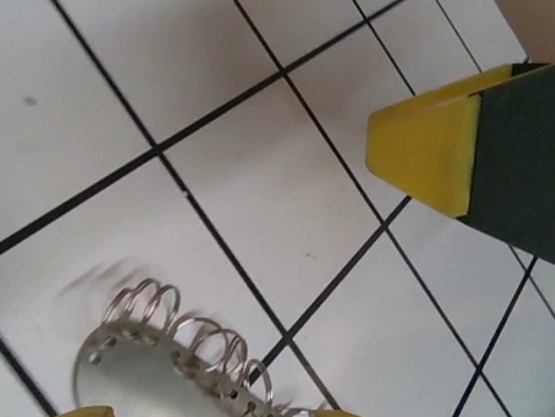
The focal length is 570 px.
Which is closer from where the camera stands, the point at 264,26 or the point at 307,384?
the point at 307,384

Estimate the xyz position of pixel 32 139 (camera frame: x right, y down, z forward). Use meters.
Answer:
(-0.092, -0.026, 0.205)

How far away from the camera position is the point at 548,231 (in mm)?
161

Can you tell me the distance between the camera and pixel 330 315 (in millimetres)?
276

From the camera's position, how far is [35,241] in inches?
7.64

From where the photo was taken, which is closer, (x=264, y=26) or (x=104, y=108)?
(x=104, y=108)

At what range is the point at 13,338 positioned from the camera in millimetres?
179

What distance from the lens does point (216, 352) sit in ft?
0.749

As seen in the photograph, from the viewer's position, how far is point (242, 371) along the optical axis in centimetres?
23.3

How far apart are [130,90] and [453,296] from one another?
8.62 inches

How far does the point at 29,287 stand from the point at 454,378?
0.235 meters

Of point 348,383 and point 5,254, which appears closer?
point 5,254

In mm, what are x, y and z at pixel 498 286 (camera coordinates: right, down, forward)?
(138, 50, 378)

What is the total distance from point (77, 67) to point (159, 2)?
63 millimetres

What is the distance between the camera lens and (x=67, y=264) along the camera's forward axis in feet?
0.653

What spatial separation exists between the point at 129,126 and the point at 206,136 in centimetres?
4.0

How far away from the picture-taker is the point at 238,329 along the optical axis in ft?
0.784

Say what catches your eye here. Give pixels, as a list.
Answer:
- keyring [192,362]
